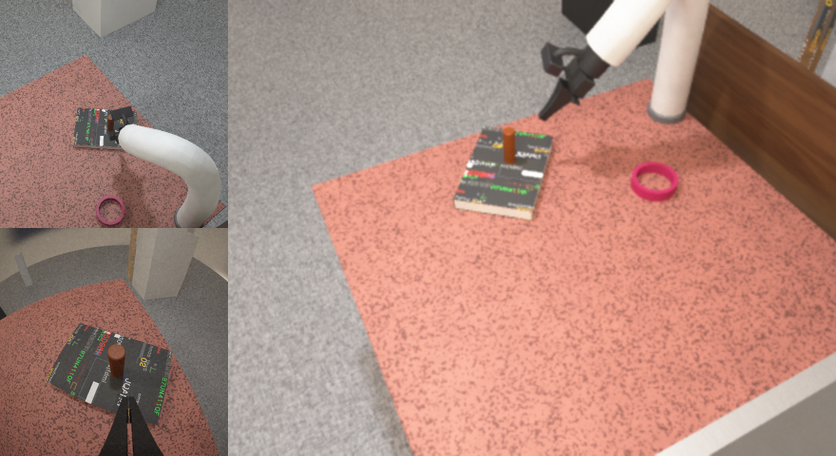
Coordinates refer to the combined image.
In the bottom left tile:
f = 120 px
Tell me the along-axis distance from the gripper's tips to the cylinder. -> 42 millimeters
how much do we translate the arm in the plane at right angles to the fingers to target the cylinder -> left by 14 millimeters, up by 37 millimeters
